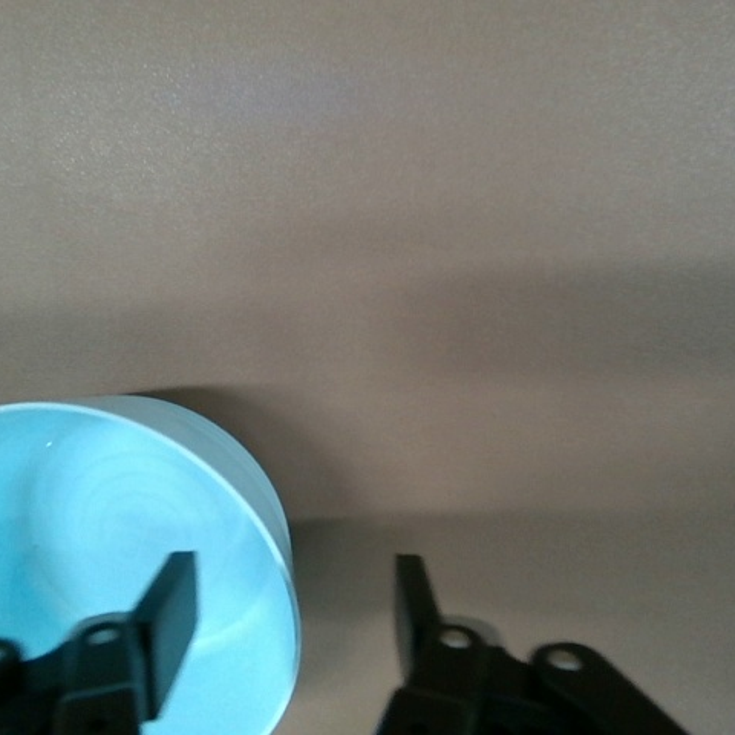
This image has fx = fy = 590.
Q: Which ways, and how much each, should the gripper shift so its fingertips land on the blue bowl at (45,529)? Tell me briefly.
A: 8.8 centimetres left, 0.2 centimetres up and 3.6 centimetres forward in the gripper frame.
